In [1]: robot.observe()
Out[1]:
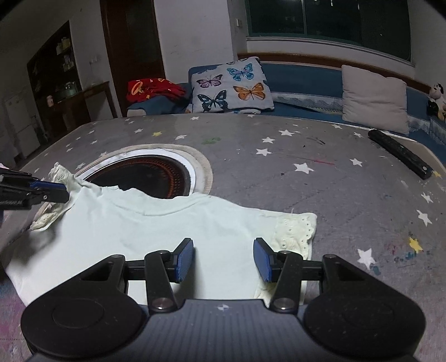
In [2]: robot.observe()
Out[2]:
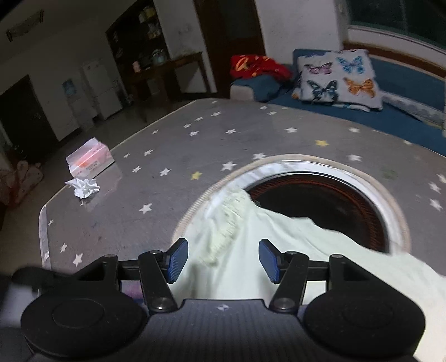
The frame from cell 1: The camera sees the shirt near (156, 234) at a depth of 8.2 in.
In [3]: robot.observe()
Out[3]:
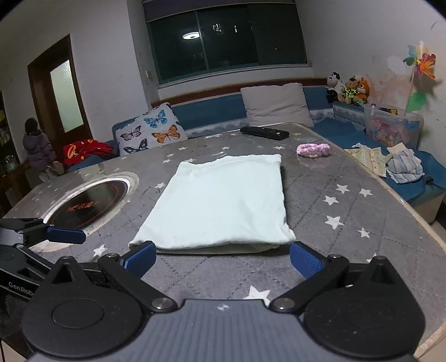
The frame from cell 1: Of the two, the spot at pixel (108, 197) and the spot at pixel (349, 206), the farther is the spot at pixel (108, 197).
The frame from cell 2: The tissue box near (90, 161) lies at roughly 17.9 in from the camera.
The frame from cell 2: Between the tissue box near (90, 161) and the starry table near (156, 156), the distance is 7.3 in.
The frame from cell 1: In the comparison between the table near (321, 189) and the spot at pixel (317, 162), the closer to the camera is the table near (321, 189).
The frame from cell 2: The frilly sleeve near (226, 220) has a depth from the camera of 11.2 in.
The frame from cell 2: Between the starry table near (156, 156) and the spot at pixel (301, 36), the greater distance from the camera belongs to the spot at pixel (301, 36).
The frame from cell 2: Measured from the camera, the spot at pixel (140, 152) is 20.1 in away.
